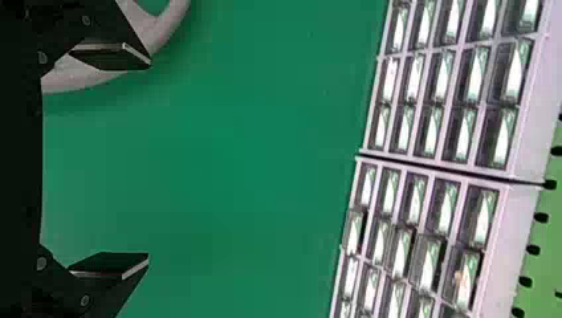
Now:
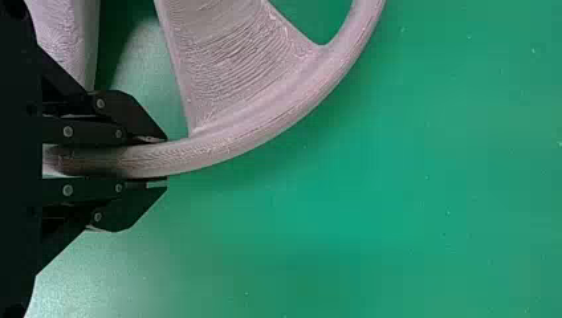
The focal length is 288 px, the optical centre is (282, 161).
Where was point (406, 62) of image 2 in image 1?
[223, 32]
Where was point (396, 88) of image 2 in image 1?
[216, 49]
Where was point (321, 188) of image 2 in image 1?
[162, 114]
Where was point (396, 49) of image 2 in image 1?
[216, 22]
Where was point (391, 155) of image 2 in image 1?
[212, 95]
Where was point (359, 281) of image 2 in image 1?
[192, 175]
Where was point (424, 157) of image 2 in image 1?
[236, 97]
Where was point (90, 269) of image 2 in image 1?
out of view
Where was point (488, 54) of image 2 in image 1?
[280, 32]
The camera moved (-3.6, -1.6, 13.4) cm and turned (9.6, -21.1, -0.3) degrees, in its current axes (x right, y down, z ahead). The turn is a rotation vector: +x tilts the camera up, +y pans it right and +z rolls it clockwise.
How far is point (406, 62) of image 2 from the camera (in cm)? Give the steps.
Match in image 1: (223, 32)
Lens distortion: small
Corrected for the turn = (223, 32) rotated by (-9.6, 21.1, 0.3) degrees = (331, 87)
Disparity in x = 331 − 406 = -75 px
Pixels from centre = 331 − 282 = 49 px
Depth = (focal length × move right − pixels from centre × move ahead) ÷ disparity = (288 × (-3.6) − 49 × 13.4) ÷ (-75) = (-1036.8 − 656.6) ÷ (-75) = -1693.4 ÷ (-75) = 22.6 cm
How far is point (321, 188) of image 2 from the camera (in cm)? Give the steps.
Match in image 1: (162, 114)
Lens distortion: small
Corrected for the turn = (162, 114) rotated by (-9.6, 21.1, 0.3) degrees = (275, 165)
Disparity in x = 275 − 321 = -46 px
Pixels from centre = 275 − 282 = -7 px
Depth = (focal length × move right − pixels from centre × move ahead) ÷ disparity = (288 × (-3.6) − (-7) × 13.4) ÷ (-46) = (-1036.8 − (-93.8)) ÷ (-46) = -943 ÷ (-46) = 20.5 cm
